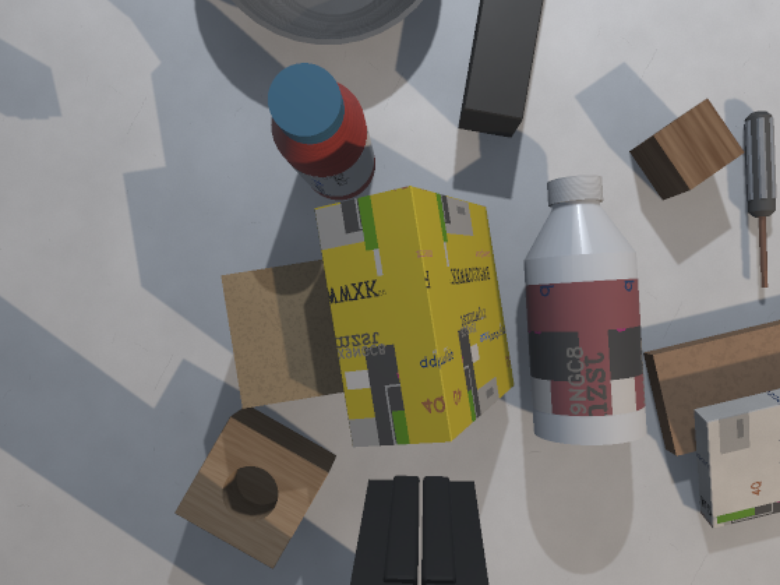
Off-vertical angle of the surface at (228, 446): 90 deg
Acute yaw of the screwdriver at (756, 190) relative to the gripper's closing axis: 87 deg
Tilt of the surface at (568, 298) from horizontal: 28 deg
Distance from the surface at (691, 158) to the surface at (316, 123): 21 centimetres
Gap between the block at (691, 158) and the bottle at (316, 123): 16 centimetres
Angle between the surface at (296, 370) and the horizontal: 0 deg
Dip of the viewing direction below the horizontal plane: 88 deg
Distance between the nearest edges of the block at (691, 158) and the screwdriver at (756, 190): 2 centimetres
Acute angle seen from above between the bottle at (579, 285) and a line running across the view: 87 deg
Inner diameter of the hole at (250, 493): 3 centimetres
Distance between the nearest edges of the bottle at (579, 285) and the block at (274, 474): 12 centimetres
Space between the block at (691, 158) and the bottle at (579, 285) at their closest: 4 centimetres
